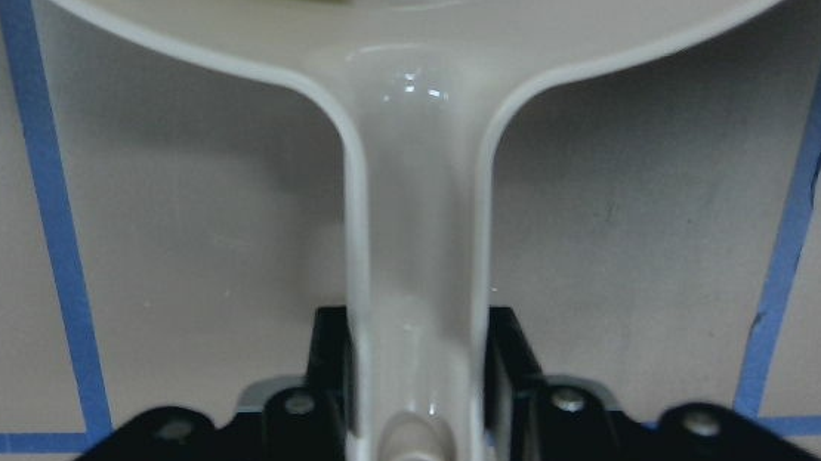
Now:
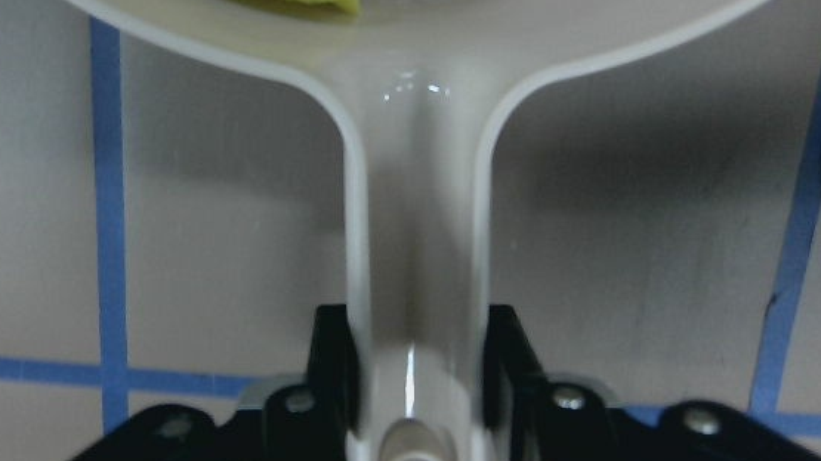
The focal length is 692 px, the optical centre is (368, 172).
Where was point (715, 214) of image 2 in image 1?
[701, 244]
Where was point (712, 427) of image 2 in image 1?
on the gripper
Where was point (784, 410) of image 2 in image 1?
[766, 414]
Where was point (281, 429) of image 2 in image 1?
on the gripper
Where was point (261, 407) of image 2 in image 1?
on the gripper
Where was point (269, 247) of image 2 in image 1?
[247, 305]
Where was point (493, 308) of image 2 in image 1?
on the gripper
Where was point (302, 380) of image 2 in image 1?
on the gripper
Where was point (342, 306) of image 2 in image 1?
on the gripper
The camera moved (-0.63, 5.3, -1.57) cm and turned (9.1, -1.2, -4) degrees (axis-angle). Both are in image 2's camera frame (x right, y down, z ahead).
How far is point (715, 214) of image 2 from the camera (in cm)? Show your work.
Same point in image 1: (701, 244)
Lens distortion: small
Without the rotation = (701, 244) rotated by (-9.1, 1.2, 4) degrees = (720, 384)
Parallax in y = 384 - 214 = 170 px
Pixels from centre = 384 - 172 = 212 px
Depth = (focal length * move down - pixels from centre * move ahead) / parallax = (692 * 5.3 - 212 * (-1.57)) / 170 = (3667.6 - (-332.84)) / 170 = 4000.44 / 170 = 23.5 cm
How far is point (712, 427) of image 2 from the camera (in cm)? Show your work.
Same point in image 1: it moves with the camera, so can't triangulate
Depth ≈ 10.1 cm
